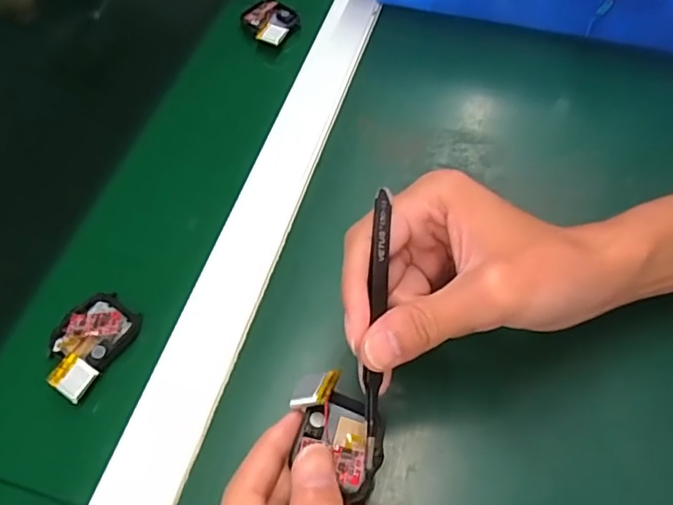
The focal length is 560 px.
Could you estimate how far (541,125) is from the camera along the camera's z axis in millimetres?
414

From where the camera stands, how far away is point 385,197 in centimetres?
25.1

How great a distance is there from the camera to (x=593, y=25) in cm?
41.7

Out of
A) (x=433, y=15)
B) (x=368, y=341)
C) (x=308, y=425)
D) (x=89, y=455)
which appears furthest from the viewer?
(x=433, y=15)

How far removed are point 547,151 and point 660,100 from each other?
0.114 meters

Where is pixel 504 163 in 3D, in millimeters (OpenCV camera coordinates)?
(115, -61, 383)

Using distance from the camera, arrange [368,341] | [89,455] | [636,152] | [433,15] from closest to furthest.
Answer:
[368,341], [89,455], [636,152], [433,15]

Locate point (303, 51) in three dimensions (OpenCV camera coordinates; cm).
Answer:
(-2.8, -16.7, 46.7)

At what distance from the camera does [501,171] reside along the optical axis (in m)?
0.379

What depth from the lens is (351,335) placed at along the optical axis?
23.8 cm

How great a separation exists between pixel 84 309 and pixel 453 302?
0.720 ft

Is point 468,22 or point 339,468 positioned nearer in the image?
point 339,468

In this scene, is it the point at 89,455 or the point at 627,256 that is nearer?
the point at 627,256

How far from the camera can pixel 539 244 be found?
0.817 feet

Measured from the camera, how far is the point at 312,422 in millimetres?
256

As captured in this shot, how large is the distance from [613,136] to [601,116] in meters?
0.025

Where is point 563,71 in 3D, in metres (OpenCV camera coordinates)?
(0.182, -0.146, 0.451)

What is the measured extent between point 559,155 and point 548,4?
12.6cm

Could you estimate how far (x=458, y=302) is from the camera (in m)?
0.233

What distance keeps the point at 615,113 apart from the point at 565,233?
221 mm

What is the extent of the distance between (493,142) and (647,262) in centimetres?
15.6

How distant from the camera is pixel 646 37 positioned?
0.420 m

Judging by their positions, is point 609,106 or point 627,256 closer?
point 627,256
